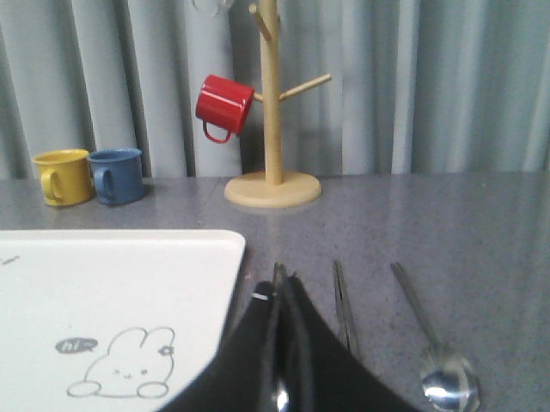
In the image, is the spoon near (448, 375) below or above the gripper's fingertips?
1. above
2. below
2. below
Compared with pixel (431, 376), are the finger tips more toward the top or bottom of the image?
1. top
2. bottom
1. top
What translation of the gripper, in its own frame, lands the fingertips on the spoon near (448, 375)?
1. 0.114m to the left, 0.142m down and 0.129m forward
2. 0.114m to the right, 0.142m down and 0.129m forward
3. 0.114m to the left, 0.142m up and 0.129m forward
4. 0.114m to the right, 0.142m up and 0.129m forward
2. 0.114m to the right, 0.142m down and 0.129m forward
